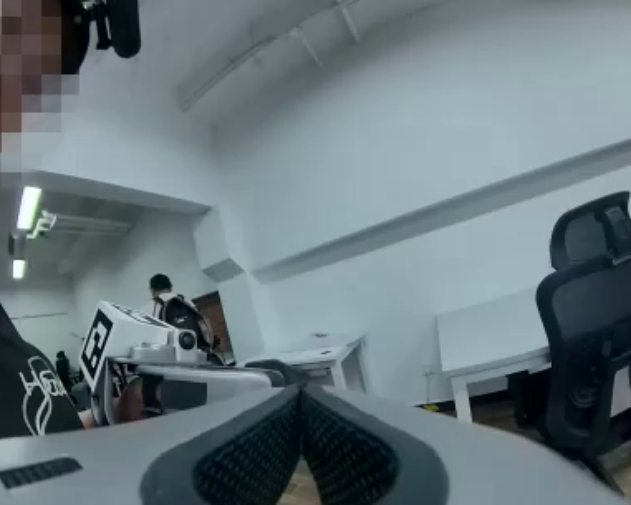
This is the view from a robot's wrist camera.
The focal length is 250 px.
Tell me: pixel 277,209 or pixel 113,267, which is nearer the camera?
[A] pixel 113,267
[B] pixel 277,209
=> [B]
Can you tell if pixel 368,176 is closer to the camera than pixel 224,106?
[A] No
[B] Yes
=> [B]
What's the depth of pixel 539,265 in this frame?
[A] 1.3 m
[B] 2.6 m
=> [A]
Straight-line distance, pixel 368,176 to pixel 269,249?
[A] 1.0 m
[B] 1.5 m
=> [A]
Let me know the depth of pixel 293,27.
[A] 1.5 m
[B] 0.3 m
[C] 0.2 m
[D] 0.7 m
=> [A]
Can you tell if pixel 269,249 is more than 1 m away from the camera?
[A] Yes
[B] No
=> [A]
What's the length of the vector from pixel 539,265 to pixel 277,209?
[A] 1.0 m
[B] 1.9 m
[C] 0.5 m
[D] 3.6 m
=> [B]
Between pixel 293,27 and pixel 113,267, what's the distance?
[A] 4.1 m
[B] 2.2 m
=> [A]
